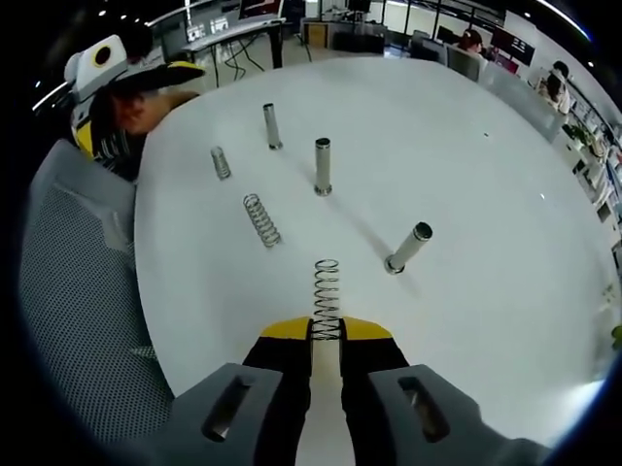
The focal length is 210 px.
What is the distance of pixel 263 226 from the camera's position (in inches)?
7.01

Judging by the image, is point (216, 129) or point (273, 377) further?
point (216, 129)

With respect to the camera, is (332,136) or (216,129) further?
(216,129)

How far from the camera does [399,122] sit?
0.268 meters

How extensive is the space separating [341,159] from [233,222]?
133mm

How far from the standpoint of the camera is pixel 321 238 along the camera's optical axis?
0.563 feet

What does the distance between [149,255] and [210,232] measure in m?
0.084

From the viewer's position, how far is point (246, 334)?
0.433ft

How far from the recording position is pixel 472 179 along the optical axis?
0.690ft

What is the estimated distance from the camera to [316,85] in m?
0.346

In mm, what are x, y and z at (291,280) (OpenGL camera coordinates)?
(-22, -39, -154)

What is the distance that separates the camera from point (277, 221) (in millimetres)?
181

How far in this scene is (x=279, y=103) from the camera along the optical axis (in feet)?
0.998

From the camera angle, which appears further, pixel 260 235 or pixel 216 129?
pixel 216 129

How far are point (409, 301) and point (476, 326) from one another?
74 millimetres

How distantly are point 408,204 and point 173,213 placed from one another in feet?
0.830

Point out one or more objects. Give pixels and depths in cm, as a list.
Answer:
- end pin [407,249]: 12.5 cm
- desk [466,146]: 25.0 cm
- spring [326,286]: 15.1 cm

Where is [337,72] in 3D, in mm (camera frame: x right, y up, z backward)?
(46, 390, -400)
